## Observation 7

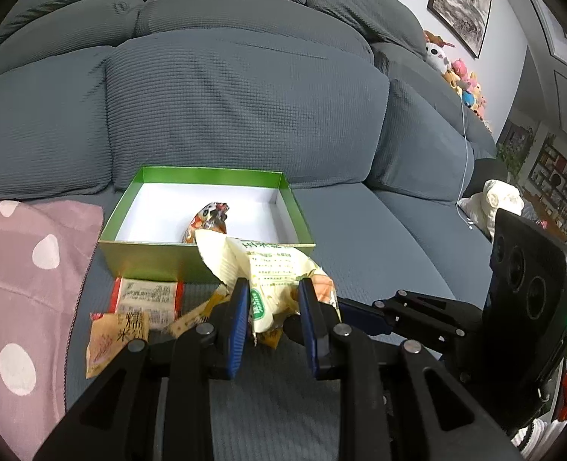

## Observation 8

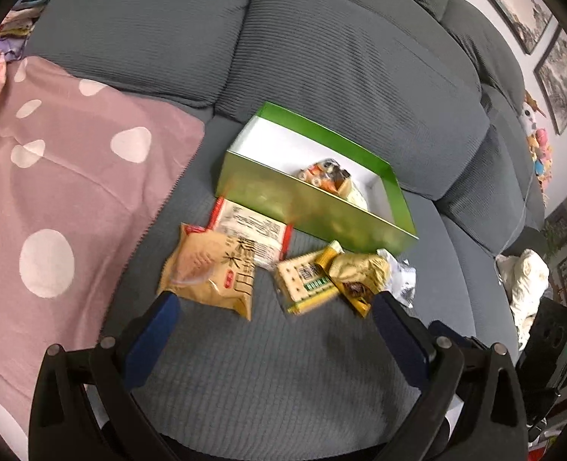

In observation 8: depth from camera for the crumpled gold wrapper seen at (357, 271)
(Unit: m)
0.228 metres
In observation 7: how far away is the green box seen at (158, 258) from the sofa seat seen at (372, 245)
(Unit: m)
0.376 metres
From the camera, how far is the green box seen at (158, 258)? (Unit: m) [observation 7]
0.237 metres
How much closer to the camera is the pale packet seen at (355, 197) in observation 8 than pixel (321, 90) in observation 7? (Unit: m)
0.105 metres
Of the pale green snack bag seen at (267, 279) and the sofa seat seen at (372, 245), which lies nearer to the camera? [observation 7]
the pale green snack bag
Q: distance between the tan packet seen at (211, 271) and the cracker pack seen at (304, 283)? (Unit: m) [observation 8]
0.098 metres
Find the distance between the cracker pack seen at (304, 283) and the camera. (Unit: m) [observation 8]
0.233 metres
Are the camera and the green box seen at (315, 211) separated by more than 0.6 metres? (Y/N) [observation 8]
N
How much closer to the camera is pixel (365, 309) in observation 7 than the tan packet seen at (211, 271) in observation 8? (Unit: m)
0.055 metres
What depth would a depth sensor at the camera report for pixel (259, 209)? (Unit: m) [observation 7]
0.433 metres
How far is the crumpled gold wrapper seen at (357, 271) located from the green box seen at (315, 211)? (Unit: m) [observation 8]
0.085 metres
